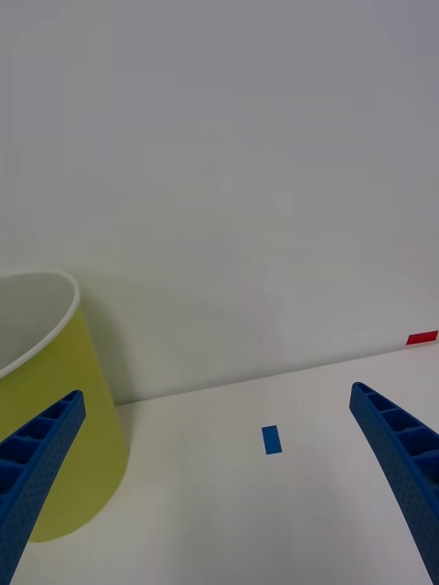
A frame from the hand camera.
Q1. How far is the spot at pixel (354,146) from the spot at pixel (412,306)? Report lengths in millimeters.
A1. about 244 mm

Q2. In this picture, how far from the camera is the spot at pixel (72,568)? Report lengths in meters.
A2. about 0.351 m

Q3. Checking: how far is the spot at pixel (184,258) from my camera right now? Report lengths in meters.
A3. about 0.423 m

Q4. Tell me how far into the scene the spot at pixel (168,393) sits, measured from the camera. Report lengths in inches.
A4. about 21.0 in

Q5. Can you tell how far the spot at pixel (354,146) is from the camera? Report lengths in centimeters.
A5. about 37.3 cm

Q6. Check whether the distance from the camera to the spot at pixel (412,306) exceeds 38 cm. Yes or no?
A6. yes

